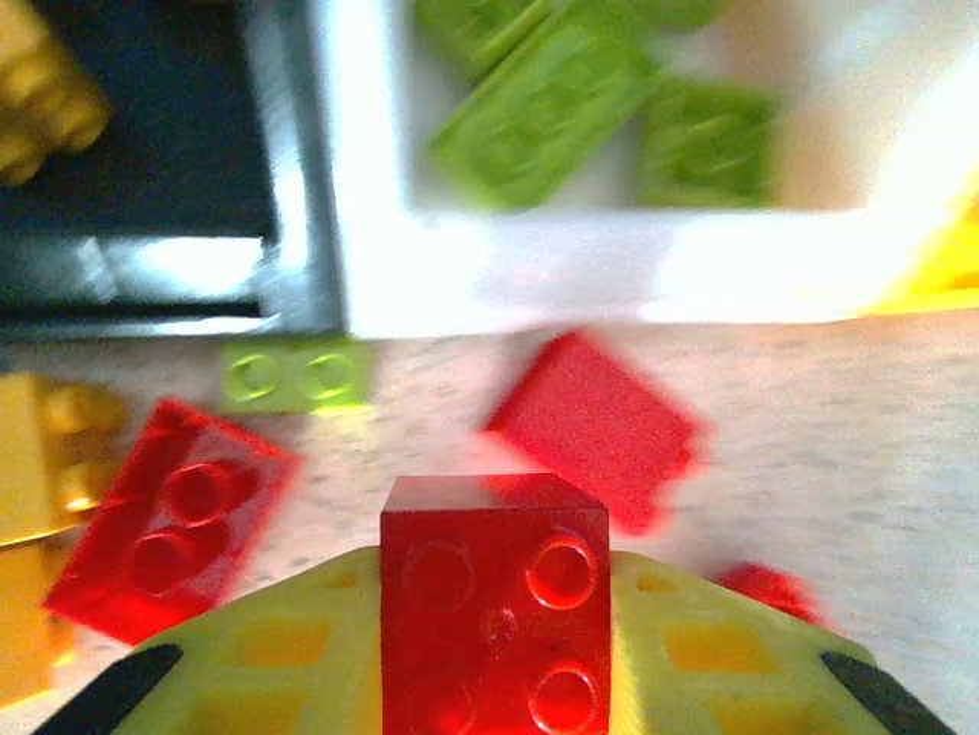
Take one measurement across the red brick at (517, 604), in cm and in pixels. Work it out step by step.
Real span ≈ 2.9 cm
Edges: (381, 604), (609, 604)
Span in the image = 609 - 381 = 228 px
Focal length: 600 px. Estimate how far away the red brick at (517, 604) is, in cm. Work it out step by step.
Distance from the camera = focal length * real span / span in the image = 600 * 2.9 / 228 = 7.6 cm
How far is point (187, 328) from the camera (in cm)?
11.8
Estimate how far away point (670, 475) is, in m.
0.132
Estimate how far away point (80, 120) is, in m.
0.137
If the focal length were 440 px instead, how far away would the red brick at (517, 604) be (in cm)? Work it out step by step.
Distance from the camera = focal length * real span / span in the image = 440 * 2.9 / 228 = 5.6 cm
